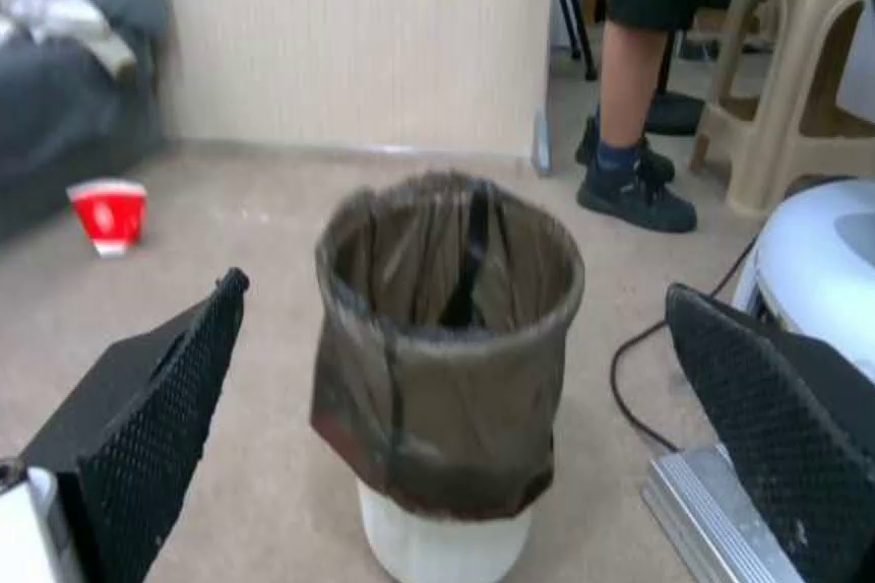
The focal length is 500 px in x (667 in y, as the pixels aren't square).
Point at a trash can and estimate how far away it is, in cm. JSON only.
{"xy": [450, 280], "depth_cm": 59.9}
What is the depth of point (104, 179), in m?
1.304
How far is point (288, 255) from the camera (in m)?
1.046
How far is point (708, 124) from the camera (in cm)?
133.5
